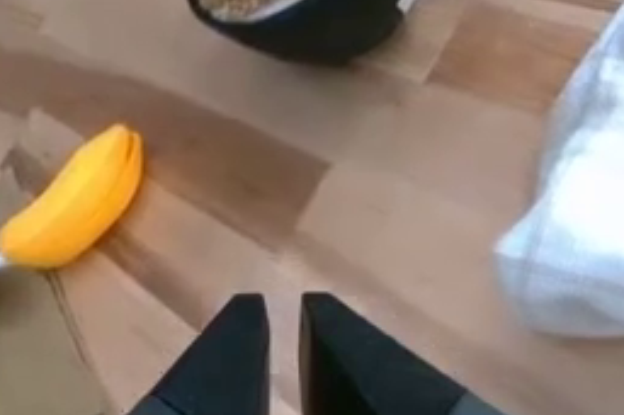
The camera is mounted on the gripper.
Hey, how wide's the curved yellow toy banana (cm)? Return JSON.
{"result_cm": 3.4}

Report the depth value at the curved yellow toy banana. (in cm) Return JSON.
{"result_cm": 37.6}

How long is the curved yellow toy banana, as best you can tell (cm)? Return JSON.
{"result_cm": 8.6}

